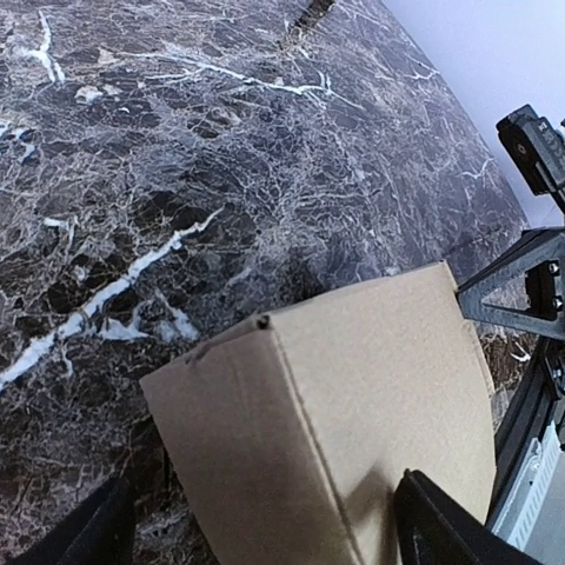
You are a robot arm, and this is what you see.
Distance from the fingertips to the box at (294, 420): 0.03 m.
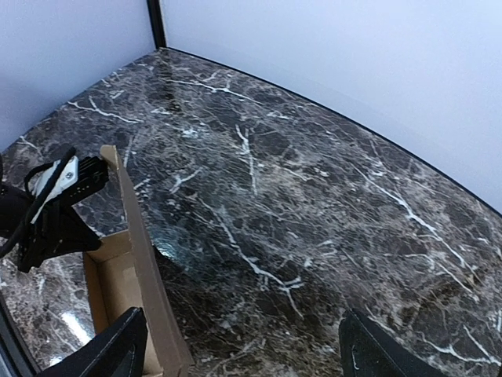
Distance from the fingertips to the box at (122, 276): 0.30 m.
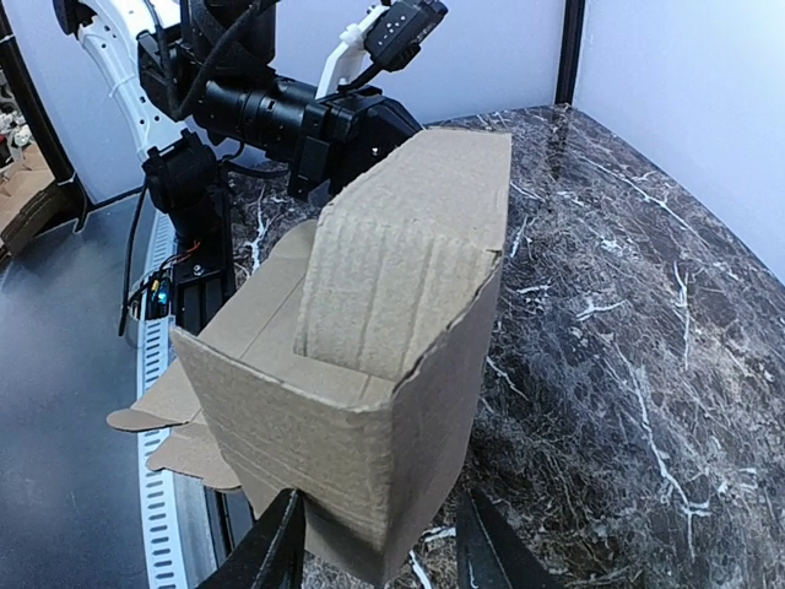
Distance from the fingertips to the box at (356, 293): 0.06 m.
